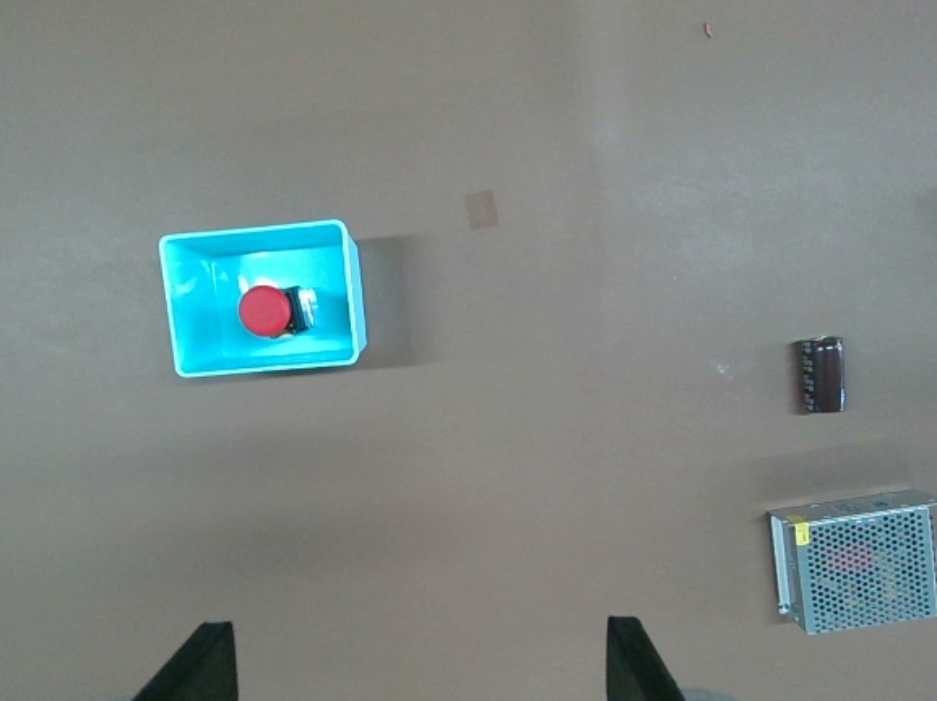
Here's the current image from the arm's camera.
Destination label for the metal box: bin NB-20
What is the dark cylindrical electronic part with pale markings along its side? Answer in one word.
Capacitor
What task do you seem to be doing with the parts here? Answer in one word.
Sorting
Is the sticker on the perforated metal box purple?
No, the sticker on the perforated metal box is yellow.
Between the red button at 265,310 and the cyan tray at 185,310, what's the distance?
about 7.7 cm
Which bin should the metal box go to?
Bin NB-20
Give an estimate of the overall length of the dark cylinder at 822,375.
about 6.2 cm
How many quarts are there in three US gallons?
There are 12 quarts in three US gallons.
